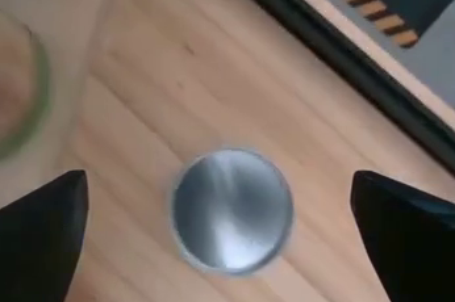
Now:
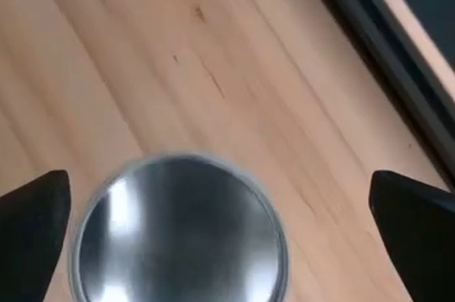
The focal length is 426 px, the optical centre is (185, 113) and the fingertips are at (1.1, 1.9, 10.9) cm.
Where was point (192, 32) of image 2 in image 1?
[190, 65]
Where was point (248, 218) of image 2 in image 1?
[266, 187]
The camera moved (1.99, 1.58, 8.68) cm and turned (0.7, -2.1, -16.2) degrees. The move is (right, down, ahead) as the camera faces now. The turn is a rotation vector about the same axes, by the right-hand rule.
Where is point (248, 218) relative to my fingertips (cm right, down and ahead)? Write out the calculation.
Same point in image 1: (266, 187)
Lens distortion: small
With the camera's turn undone = (266, 187) rotated by (-0.7, 2.1, 16.2) degrees = (257, 215)
Disparity in x = 257 - 248 = 9 px, too small to triangulate
Depth ~ 13.7 cm
Right of the camera = (x - centre x) * depth / focal length = (248 - 185) * 13.7 / 426 = 2.0 cm
Down from the camera = (y - centre y) * depth / focal length = (218 - 113) * 13.7 / 426 = 3.4 cm
Offset = (right, down, depth) - fingertips = (2.0, 3.4, 13.7) - (1.1, 1.9, 10.9) = (0.9, 1.5, 2.8) cm
Between the fingers? no
